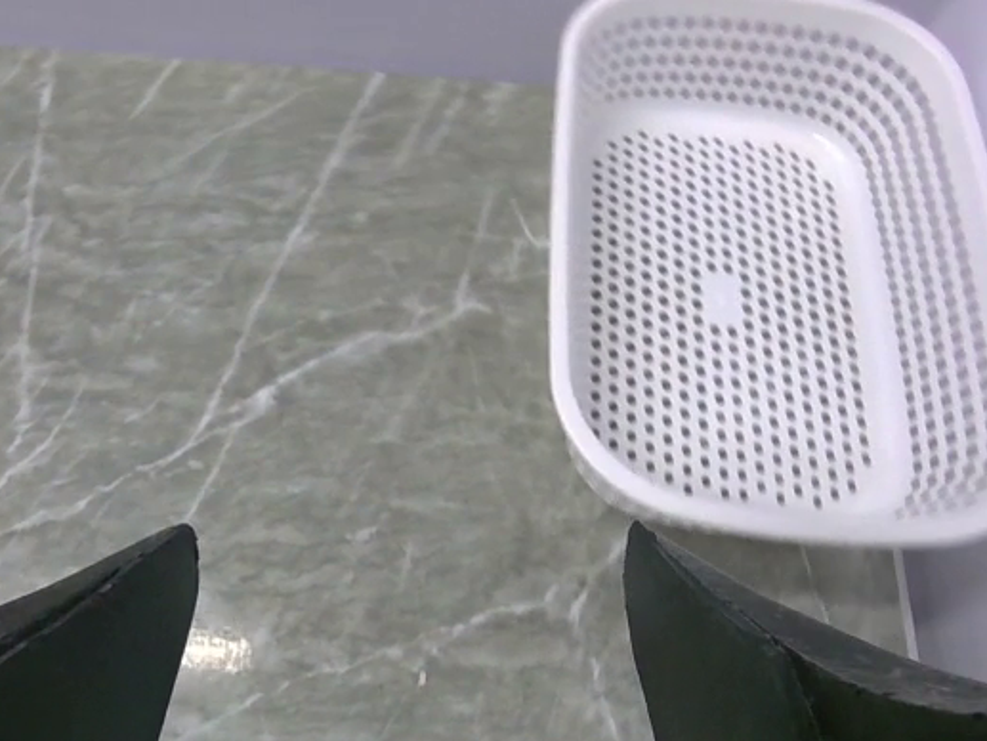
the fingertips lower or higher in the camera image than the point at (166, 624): higher
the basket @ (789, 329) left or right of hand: right
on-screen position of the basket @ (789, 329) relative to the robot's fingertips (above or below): above
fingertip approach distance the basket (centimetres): 27.9
